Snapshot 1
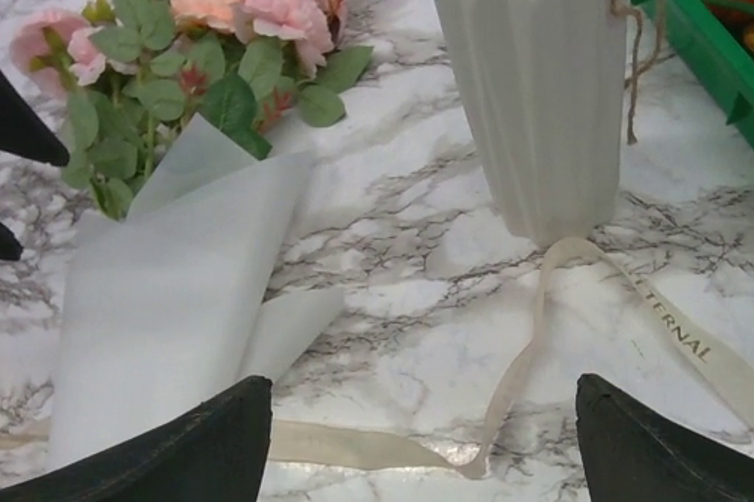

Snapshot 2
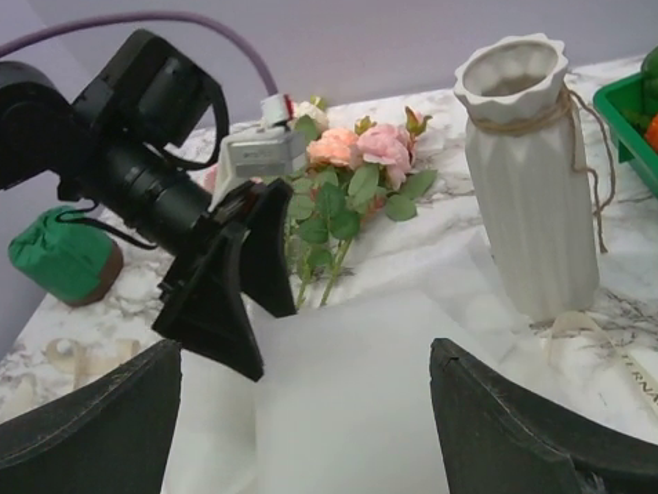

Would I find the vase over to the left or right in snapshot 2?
Right.
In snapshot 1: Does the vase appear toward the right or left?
Right.
